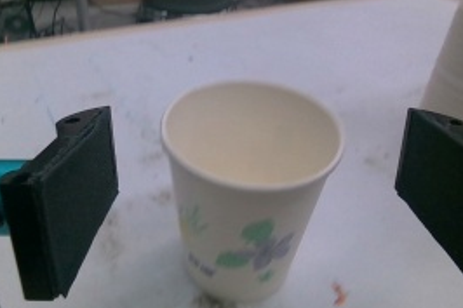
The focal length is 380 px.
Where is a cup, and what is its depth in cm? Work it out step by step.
Pixel: (251, 138)
Opposite edges: (189, 273), (275, 85)
Apparent size = √((275 − 189)² + (273 − 85)²) = 207 px
Actual size ≈ 9.6 cm
Distance from the camera = focal length × actual size ÷ apparent size = 380 × 9.6 ÷ 207 = 17.6 cm
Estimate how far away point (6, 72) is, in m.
0.349
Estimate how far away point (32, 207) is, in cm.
6.1
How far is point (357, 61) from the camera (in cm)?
40.2
